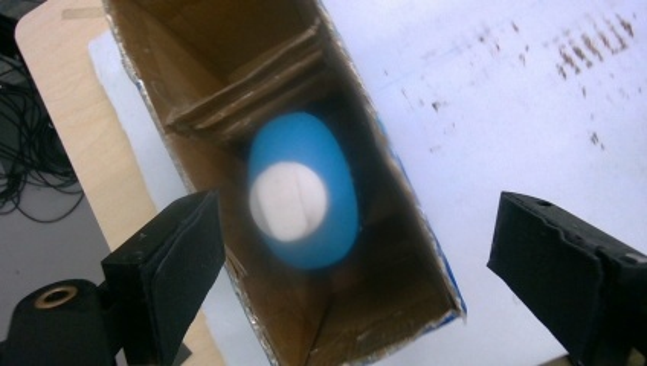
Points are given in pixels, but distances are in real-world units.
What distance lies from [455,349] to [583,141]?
226 millimetres

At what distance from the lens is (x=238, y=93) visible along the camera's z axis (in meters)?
0.190

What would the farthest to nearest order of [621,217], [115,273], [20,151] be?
[20,151]
[621,217]
[115,273]

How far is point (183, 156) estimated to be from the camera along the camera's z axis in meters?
0.179

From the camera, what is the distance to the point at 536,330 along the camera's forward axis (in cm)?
30.2

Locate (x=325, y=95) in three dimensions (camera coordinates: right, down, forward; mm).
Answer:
(1, -67, 253)

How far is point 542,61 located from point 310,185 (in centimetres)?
29.2

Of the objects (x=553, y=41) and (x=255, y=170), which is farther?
(x=553, y=41)

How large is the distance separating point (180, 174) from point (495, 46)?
0.986ft

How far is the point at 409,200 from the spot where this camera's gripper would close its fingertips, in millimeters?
52

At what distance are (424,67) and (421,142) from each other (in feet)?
0.238

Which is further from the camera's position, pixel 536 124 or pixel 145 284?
pixel 536 124

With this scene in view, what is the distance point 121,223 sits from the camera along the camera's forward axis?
1.246 ft

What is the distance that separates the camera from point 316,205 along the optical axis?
0.133 metres

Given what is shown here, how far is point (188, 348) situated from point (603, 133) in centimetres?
46.1

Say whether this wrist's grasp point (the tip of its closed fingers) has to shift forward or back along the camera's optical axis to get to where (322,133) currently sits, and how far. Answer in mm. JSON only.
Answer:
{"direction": "forward", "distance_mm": 56}

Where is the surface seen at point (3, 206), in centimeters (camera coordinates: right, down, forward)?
(-112.4, 8.2, 115.5)

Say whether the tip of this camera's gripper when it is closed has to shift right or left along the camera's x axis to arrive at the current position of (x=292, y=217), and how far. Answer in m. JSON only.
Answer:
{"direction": "left", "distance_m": 0.022}

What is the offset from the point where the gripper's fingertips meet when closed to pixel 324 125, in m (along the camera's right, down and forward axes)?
(-0.010, -0.038, 0.063)

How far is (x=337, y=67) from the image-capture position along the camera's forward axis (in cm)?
18.7

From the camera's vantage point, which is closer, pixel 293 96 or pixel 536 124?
pixel 293 96

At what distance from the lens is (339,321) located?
229 mm

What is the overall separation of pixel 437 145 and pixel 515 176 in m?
0.076

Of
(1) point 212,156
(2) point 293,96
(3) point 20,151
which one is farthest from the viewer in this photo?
(3) point 20,151

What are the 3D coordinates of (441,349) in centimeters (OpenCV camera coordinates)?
(11.1, 15.8, 31.2)

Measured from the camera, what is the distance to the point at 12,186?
1.141 m

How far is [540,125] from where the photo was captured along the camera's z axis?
304 millimetres
